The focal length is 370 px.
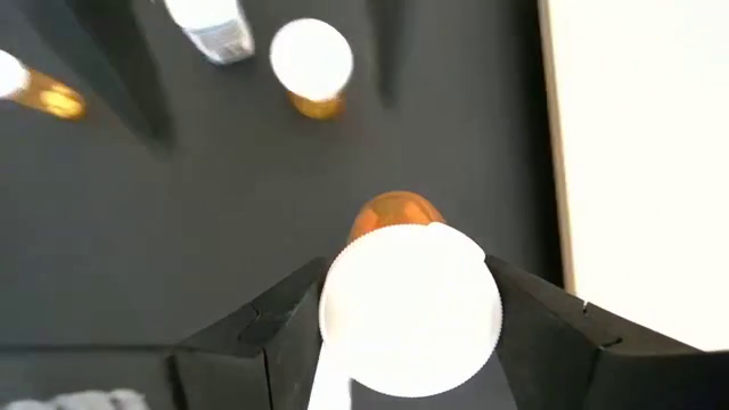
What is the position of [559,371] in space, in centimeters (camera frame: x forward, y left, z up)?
(6.8, -3.6, -3.0)

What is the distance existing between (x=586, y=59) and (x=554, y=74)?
0.025 m

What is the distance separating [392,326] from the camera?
0.087m

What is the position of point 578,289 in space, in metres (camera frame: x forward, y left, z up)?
(0.254, -0.147, -0.058)

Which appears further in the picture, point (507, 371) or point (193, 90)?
point (193, 90)

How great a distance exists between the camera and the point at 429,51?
29.3 cm

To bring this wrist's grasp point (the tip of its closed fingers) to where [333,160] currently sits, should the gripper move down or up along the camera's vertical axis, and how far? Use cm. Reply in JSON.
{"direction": "up", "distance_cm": 5.5}

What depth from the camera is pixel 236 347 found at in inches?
2.23

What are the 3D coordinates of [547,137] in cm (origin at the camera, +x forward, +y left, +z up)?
(30.1, -14.9, 5.7)

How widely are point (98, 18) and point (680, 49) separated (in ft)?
1.129

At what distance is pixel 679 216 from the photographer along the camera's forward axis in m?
0.261

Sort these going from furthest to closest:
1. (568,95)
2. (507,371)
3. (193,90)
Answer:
(193,90) → (568,95) → (507,371)

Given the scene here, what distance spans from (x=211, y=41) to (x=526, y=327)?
25.2 cm

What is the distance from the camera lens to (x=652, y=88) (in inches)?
10.22

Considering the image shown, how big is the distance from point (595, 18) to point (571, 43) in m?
0.026

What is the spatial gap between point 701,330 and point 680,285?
35 mm

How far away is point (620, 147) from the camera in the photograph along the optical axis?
257 millimetres

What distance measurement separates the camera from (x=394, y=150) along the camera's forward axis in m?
0.290

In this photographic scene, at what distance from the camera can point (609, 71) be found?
0.843 ft

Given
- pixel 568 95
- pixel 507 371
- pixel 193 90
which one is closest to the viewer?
pixel 507 371

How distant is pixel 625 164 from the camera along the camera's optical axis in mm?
258

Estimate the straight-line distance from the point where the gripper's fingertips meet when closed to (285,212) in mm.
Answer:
188

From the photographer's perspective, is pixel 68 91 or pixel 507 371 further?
pixel 68 91

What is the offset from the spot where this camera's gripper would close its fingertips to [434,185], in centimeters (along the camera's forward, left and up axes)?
(18.4, -4.4, 3.6)

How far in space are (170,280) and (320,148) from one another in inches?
5.90

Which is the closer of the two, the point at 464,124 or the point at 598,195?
the point at 598,195

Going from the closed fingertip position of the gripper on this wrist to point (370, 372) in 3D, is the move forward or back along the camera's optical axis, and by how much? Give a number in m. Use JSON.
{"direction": "back", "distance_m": 0.021}
